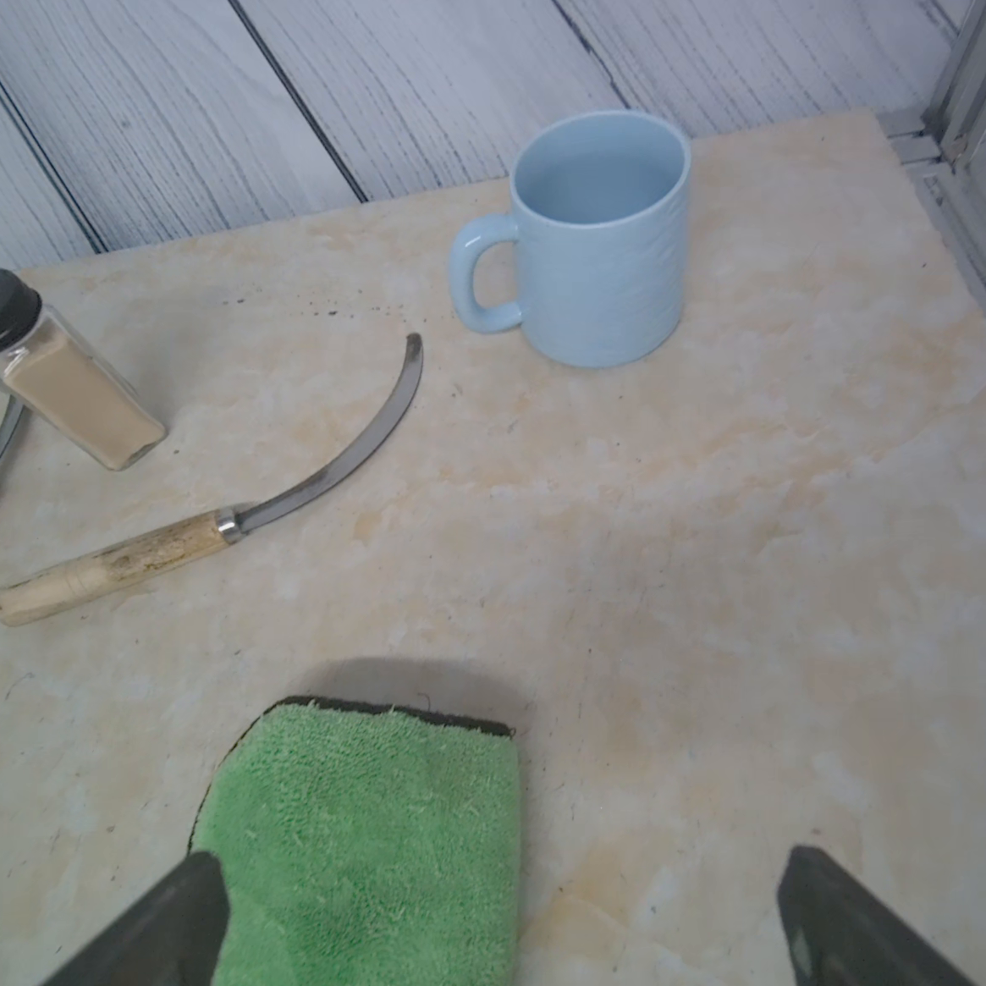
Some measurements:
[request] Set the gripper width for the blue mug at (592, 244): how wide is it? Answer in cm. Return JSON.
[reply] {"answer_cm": 11.4}
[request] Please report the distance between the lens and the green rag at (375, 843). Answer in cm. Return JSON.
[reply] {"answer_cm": 21.2}
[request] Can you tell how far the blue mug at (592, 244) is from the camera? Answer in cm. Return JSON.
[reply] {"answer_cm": 26.6}
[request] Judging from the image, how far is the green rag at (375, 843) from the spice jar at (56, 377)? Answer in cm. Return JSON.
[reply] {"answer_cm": 27.6}
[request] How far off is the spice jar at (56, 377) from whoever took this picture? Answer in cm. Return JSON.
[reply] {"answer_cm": 29.7}
